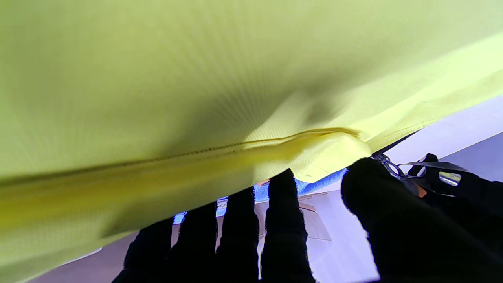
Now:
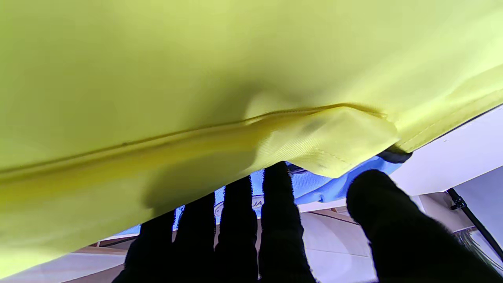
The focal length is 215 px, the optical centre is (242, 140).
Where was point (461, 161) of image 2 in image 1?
[403, 159]
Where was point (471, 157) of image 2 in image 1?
[410, 156]
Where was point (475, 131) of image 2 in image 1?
[418, 137]
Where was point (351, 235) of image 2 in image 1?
[308, 220]
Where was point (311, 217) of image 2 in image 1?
hidden
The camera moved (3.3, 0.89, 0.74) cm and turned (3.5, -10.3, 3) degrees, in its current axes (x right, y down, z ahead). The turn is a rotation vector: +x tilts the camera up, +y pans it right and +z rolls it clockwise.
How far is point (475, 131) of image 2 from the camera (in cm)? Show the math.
In image 1: (418, 137)
Lens distortion: too large to triangulate
Depth ≈ 29.5 cm
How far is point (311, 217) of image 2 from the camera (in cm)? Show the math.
In image 1: hidden, so can't triangulate
Depth ≈ 57.4 cm
